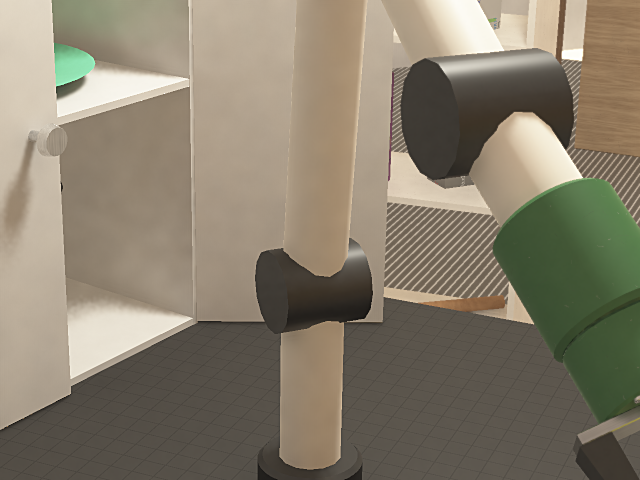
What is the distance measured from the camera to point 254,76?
1.320 metres

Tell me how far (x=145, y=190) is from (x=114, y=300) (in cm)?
13.0

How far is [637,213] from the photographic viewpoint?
3928 millimetres

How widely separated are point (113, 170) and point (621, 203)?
81.3 centimetres

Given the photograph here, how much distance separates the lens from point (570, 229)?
0.661m

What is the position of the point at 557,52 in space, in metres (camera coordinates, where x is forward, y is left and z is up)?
(4.206, -0.721, 0.570)

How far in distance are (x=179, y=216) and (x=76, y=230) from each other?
152 millimetres

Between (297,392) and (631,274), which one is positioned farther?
(297,392)

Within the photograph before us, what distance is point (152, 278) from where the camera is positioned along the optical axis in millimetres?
1422

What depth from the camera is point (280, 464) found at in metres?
1.077

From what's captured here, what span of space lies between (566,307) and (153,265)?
2.673 feet

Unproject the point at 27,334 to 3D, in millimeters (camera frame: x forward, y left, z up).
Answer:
(1189, 251, -81)

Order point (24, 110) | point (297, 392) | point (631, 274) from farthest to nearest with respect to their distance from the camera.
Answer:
point (24, 110), point (297, 392), point (631, 274)

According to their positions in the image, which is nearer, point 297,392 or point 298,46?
point 298,46

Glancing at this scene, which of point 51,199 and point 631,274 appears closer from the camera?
point 631,274

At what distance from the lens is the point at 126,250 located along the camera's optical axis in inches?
56.40

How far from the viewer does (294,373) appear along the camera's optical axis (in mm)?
1046

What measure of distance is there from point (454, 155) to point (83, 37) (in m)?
0.763

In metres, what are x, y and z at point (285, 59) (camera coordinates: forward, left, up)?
(1.315, 0.033, 0.171)

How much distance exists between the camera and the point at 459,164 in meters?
0.707

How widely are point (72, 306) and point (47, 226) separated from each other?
0.260 m

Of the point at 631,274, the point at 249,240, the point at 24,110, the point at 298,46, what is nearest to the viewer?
the point at 631,274

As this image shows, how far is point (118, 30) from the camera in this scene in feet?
4.436
